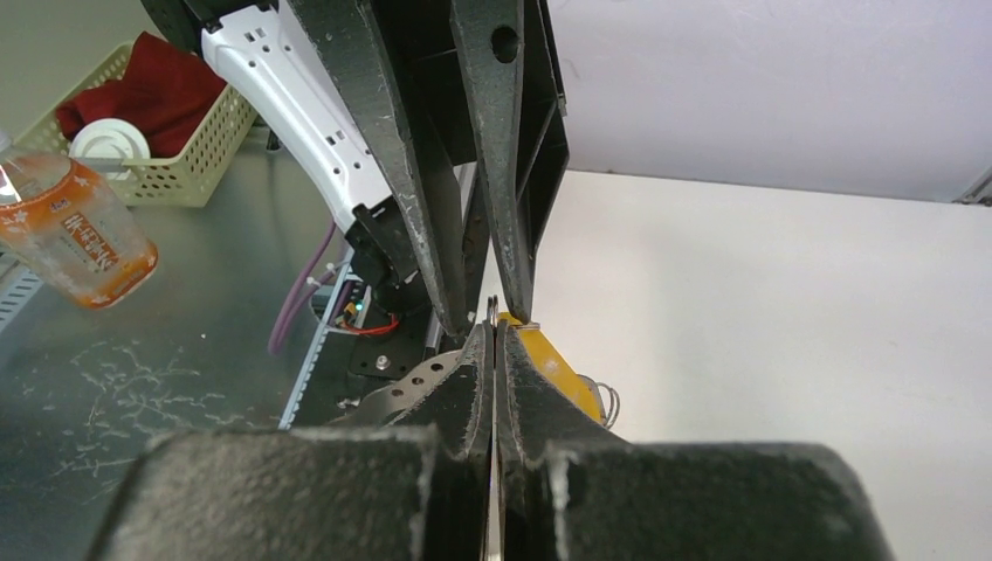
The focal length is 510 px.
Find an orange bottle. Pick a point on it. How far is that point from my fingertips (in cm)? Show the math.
Where the fingertips would meet: pixel (494, 337), depth ~ 14.9 cm
Orange bottle: pixel (76, 234), depth ~ 48.2 cm
Ahead = object depth - fingertip depth = 48.2 - 14.9 = 33.3 cm
Right of the fingertips ~ -40.8 cm
Down from the fingertips ~ -6.2 cm
Straight-line distance = sqrt(ahead**2 + right**2 + down**2) = sqrt(33.3**2 + (-40.8)**2 + (-6.2)**2) = 53.0 cm
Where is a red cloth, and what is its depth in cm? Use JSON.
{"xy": [140, 82], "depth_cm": 69.7}
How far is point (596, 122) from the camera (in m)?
0.710
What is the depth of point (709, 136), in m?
0.706
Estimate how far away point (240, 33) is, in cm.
40.7
